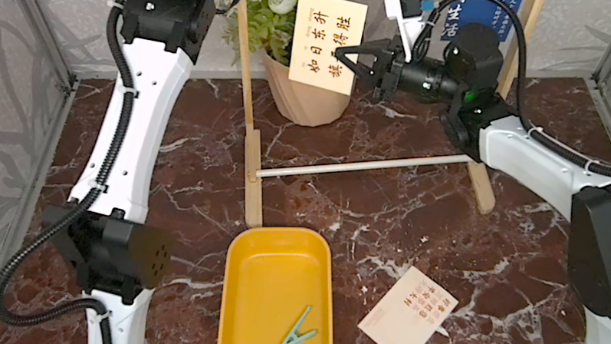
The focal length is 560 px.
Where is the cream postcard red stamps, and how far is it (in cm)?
(415, 308), 89.8 cm
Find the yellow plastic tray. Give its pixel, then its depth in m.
(269, 279), 0.921 m
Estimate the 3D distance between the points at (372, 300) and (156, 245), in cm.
45.0
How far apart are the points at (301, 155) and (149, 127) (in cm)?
56.3
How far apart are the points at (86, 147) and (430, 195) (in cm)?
67.1
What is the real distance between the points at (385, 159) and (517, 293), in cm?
33.2
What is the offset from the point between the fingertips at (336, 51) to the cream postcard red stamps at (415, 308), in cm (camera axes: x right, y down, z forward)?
12.9, 39.9, 7.7
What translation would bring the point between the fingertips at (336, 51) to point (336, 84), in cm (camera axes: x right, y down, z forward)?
0.2, 4.7, 1.8
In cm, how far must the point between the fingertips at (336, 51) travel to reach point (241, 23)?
14.8
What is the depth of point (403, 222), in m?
1.00
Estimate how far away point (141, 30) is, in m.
0.58
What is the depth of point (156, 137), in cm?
57.4
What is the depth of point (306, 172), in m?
1.07
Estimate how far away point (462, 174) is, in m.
1.07
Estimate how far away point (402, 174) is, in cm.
106.7
